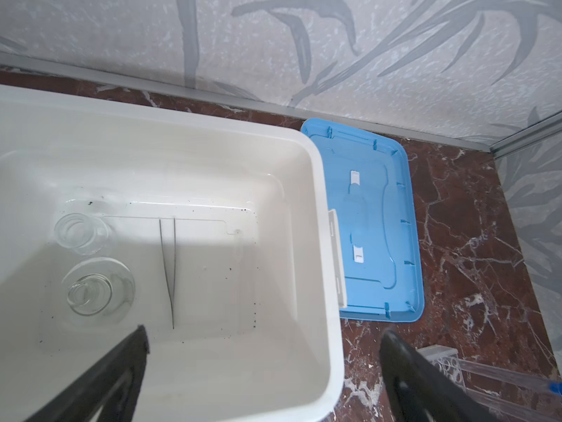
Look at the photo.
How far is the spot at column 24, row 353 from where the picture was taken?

About 244 millimetres.

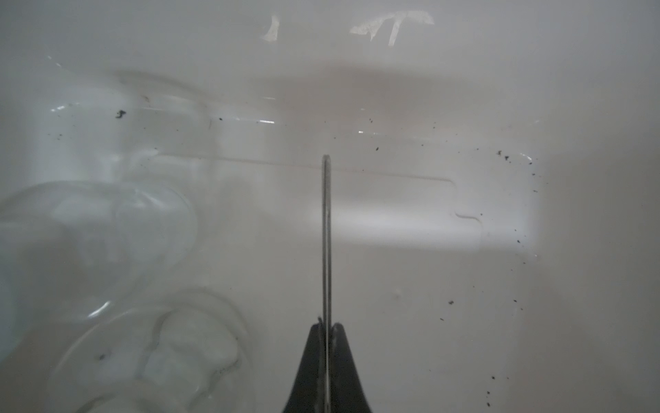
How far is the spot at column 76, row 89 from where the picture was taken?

About 119 millimetres.

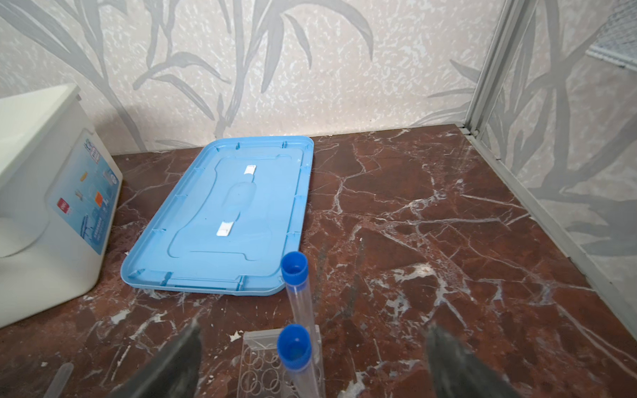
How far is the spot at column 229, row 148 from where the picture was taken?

About 528 millimetres.

